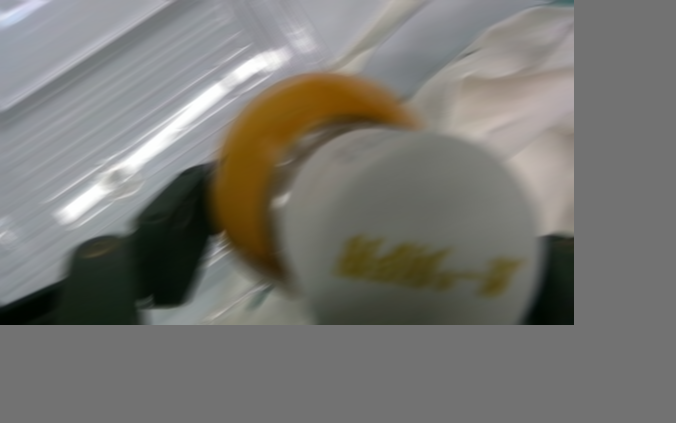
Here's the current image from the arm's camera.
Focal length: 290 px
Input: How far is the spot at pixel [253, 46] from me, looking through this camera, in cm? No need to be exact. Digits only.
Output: 19
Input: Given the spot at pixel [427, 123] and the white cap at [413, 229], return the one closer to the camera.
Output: white cap at [413, 229]
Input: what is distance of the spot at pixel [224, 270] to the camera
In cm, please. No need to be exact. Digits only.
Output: 20
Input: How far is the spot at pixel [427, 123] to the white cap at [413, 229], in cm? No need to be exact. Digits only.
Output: 11
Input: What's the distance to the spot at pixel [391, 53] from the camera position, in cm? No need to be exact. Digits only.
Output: 20
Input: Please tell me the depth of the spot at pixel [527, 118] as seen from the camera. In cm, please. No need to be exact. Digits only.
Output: 14
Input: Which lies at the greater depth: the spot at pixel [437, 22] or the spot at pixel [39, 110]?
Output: spot at pixel [437, 22]
